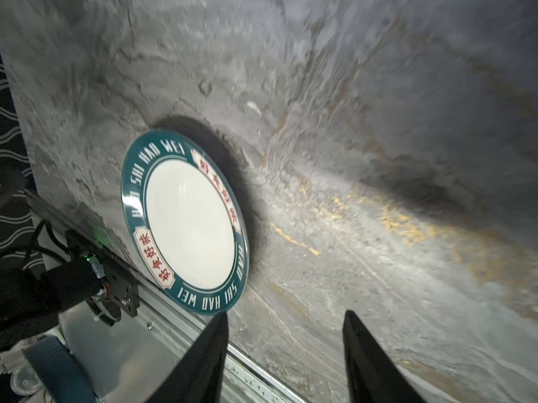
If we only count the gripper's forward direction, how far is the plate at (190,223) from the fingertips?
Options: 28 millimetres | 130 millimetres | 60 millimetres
130 millimetres
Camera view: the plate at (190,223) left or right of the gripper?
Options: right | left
left
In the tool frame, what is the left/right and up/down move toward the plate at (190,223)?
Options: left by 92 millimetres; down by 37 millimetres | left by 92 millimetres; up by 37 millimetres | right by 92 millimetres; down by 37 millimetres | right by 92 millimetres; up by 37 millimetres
left by 92 millimetres; down by 37 millimetres
